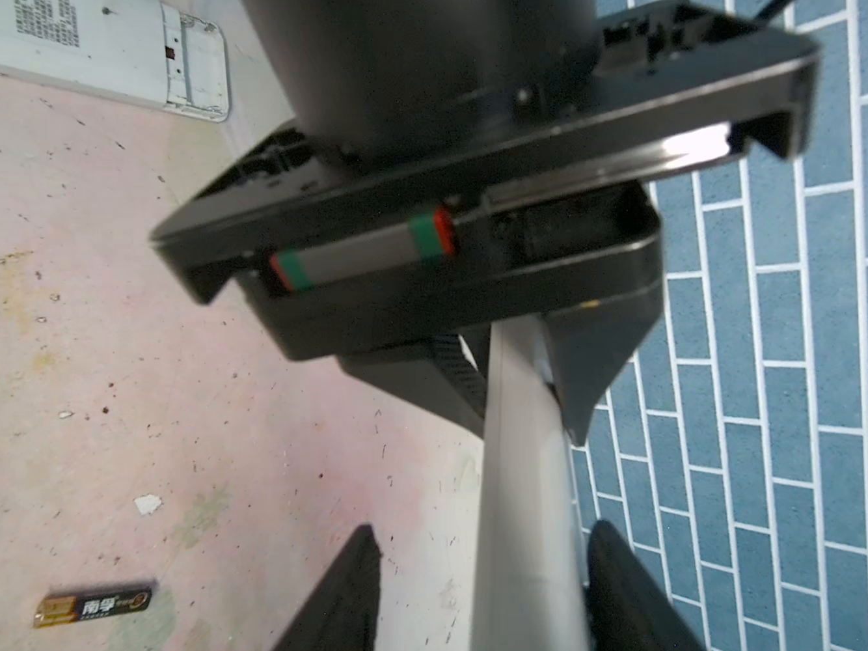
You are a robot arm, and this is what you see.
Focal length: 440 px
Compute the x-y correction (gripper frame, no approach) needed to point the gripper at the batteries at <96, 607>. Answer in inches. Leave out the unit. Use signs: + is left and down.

(7.1, 5.2)

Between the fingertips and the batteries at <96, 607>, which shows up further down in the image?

the batteries at <96, 607>

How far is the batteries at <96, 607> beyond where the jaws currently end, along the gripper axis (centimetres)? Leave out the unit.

6.5

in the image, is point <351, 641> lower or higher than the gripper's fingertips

lower

